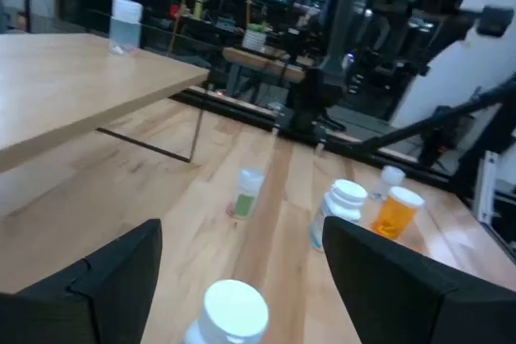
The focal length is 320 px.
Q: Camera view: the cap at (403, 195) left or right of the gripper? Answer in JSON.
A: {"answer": "right"}
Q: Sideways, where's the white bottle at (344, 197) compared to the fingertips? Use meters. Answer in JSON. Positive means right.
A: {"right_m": 0.139}
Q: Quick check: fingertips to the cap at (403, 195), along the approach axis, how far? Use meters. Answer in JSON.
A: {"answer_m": 0.302}
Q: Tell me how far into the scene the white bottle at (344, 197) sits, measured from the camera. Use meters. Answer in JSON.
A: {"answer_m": 0.358}
